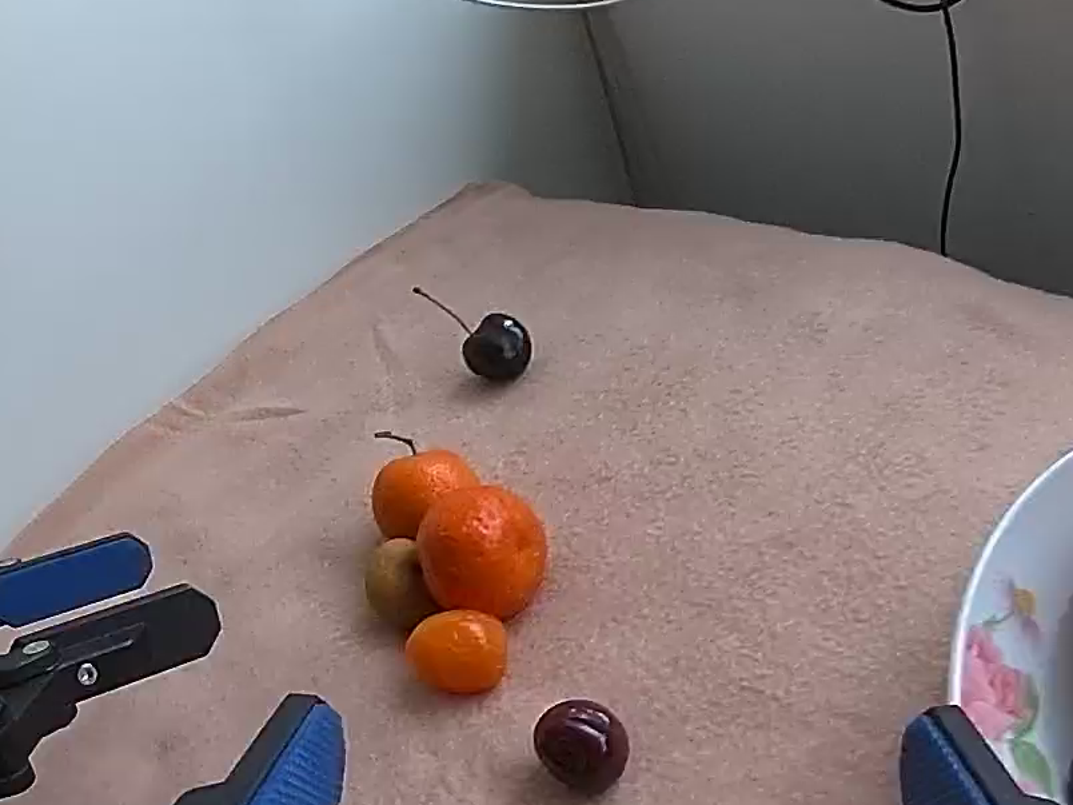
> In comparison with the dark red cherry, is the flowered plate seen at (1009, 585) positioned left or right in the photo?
Right.
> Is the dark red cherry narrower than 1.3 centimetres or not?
No.
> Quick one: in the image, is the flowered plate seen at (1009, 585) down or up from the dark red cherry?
Up.
